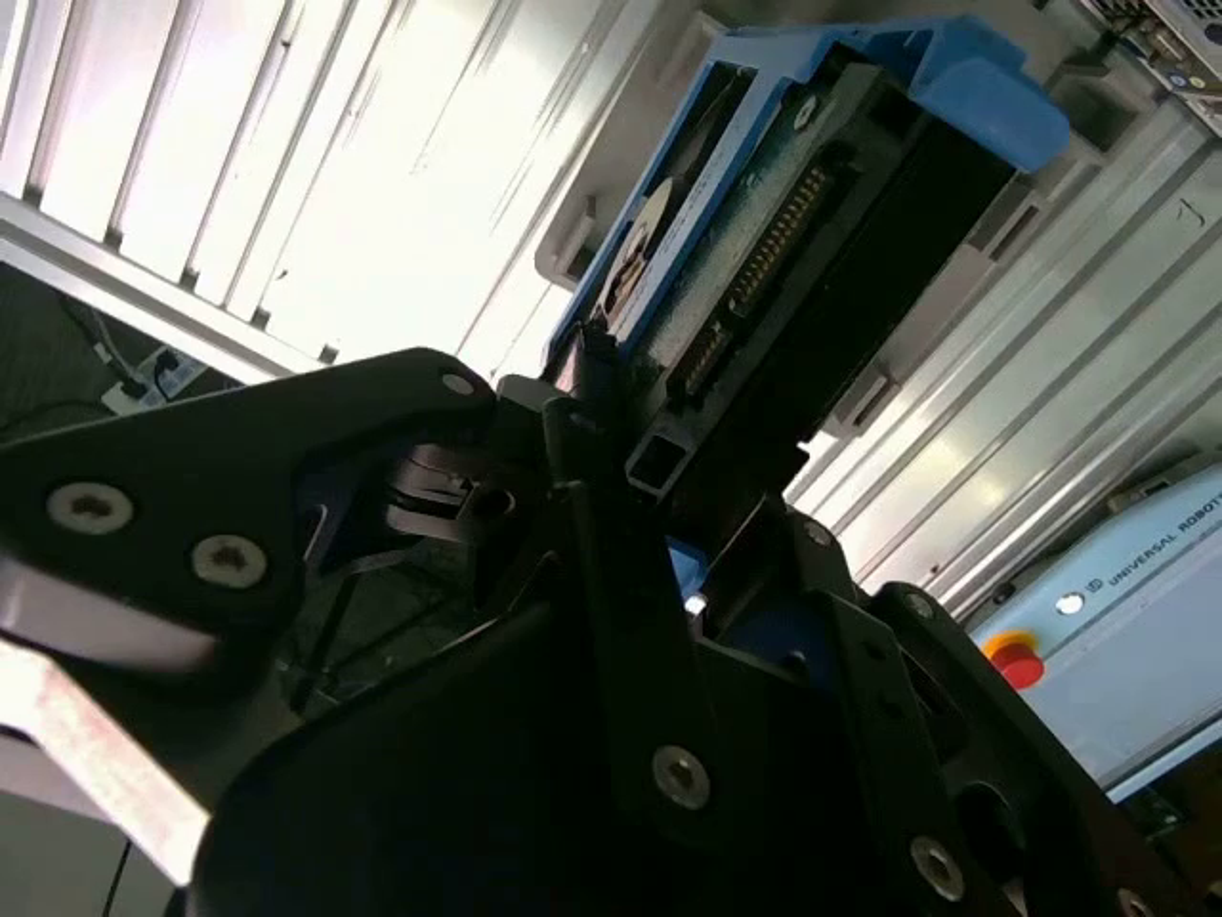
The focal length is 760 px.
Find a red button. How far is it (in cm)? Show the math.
Pixel: (1016, 660)
Edge pixels: (1004, 645), (1034, 683)
Size in the image = √((1034 − 1004)² + (683 − 645)²) = 48 px
Physical size ≈ 2.9 cm
Distance = focal length × physical size ÷ size in the image = 760 × 2.9 ÷ 48 = 45.9 cm
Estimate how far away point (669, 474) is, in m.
0.12
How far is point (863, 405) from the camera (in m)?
0.41
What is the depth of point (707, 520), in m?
0.13
